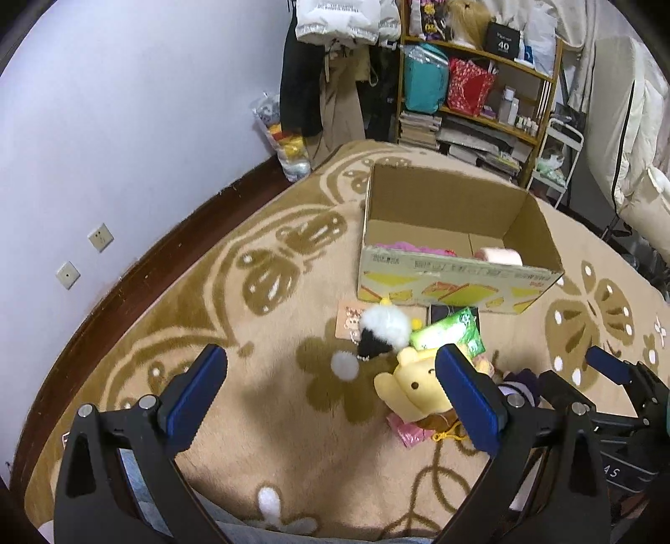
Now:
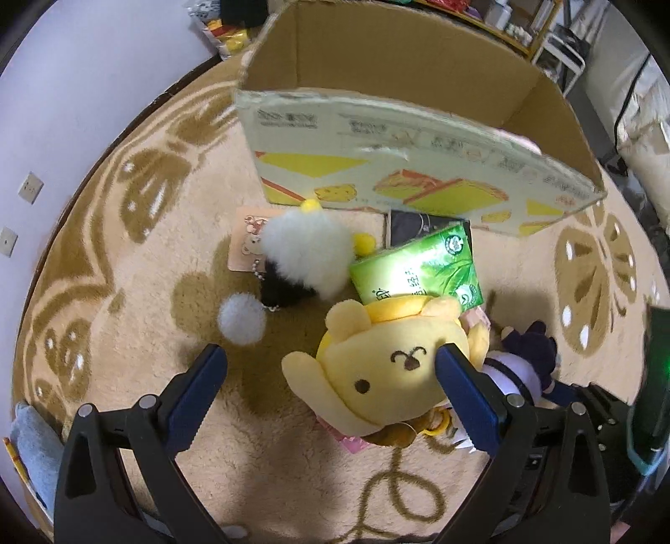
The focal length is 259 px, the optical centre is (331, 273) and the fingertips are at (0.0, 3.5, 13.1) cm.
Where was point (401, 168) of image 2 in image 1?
[436, 281]
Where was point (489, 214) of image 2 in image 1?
[490, 301]
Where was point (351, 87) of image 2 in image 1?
[404, 220]
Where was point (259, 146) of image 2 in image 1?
[366, 269]
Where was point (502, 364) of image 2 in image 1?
[504, 383]
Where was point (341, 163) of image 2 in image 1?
[406, 279]
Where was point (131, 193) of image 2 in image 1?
[251, 278]
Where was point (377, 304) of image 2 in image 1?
[424, 351]
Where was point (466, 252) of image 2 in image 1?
[472, 322]
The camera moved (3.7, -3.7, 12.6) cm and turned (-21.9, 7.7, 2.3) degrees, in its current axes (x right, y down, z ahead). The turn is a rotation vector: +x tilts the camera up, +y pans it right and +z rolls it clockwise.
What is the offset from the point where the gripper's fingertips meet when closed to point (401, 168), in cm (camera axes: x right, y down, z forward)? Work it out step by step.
Match in image 1: (436, 281)
Lens distortion: small
Without the rotation = (436, 281) rotated by (21.9, -7.7, -2.3) degrees = (401, 176)
Shift in y = 176 - 168 = 8 px, too small to triangulate
Depth by eye ≈ 12.9 cm
Right of the camera ≈ 3.8 cm
Down from the camera ≈ -5.7 cm
From the fingertips = (right, down, depth) - fingertips = (3.8, -5.7, 12.9) - (0.0, 3.5, 13.1) = (3.8, -9.2, -0.2) cm
Is that point where the fingertips would close? no
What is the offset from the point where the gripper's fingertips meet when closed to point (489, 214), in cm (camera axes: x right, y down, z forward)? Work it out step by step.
Match in image 1: (490, 301)
Lens distortion: too large to triangulate
Depth by eye ≈ 16.6 cm
Right of the camera ≈ 12.0 cm
Down from the camera ≈ -4.5 cm
From the fingertips = (right, down, depth) - fingertips = (12.0, -4.5, 16.6) - (0.0, 3.5, 13.1) = (12.0, -8.0, 3.5) cm
Is that point where the fingertips would close? no
